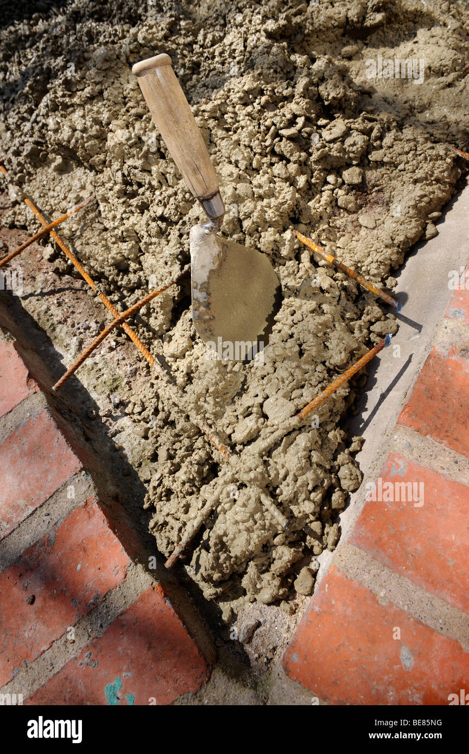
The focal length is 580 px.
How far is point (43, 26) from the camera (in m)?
0.60
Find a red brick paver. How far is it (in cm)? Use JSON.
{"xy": [132, 660], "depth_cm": 38.7}
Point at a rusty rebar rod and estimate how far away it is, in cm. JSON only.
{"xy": [115, 325], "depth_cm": 52.0}
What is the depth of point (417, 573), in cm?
36.8
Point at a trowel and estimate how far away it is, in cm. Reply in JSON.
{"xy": [213, 255], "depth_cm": 48.1}
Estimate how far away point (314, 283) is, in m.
0.48
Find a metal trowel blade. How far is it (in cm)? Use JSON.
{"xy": [230, 294], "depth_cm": 49.5}
